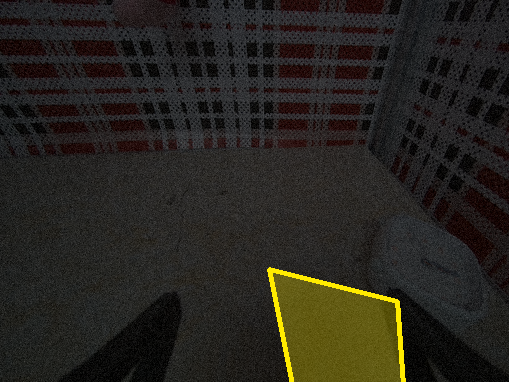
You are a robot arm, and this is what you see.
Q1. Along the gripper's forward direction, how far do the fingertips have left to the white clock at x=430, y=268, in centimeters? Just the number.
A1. 8.1

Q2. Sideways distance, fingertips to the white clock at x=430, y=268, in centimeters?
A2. right 13.6

